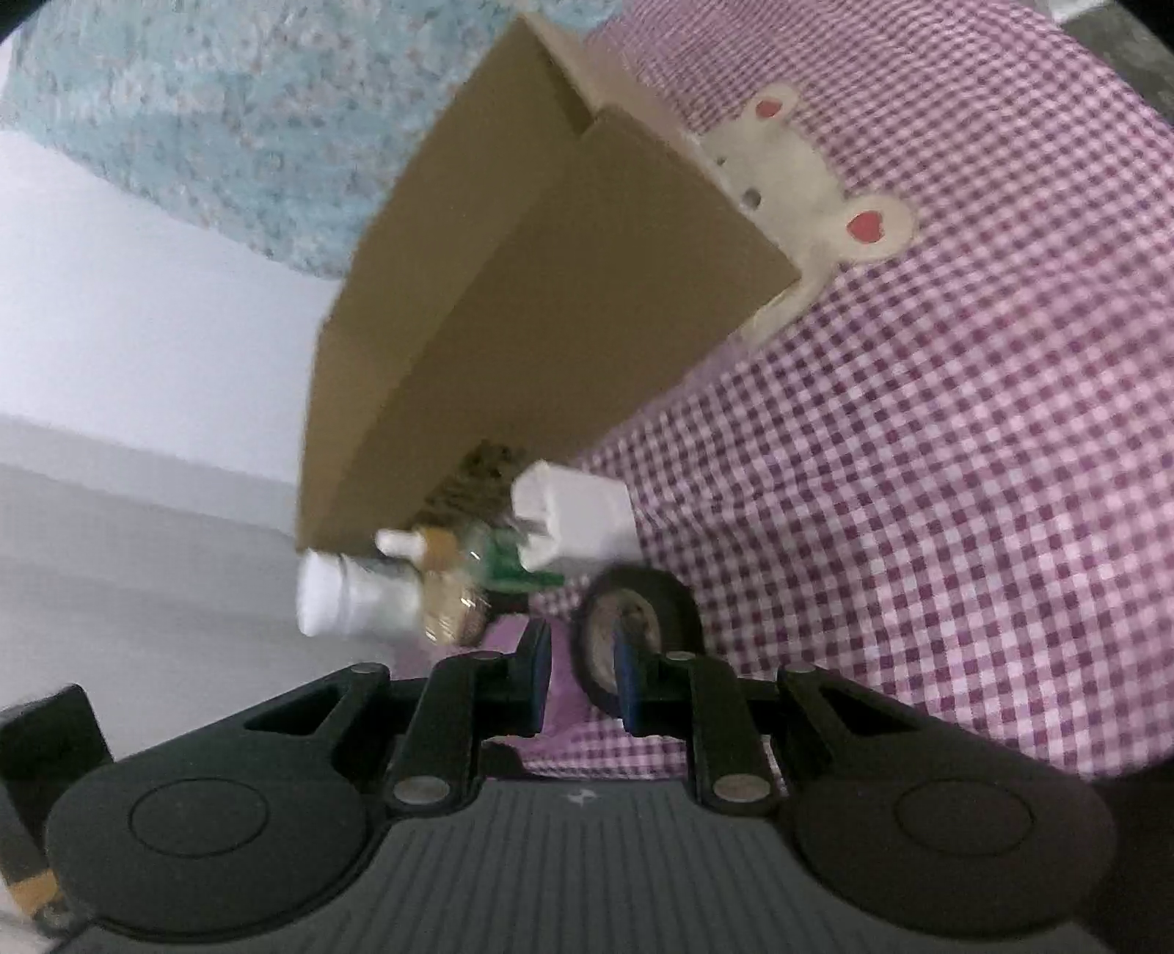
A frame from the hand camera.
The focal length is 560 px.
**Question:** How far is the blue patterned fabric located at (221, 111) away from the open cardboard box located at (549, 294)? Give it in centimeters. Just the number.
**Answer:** 101.6

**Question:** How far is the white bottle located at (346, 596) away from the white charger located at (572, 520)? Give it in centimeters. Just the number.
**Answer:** 15.0

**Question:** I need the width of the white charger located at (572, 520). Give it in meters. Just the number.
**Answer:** 0.051

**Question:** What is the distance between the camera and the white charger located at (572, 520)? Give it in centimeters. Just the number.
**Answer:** 23.2

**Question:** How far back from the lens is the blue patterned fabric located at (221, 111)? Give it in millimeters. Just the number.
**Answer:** 647

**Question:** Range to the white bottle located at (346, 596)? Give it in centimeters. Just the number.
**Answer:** 29.1

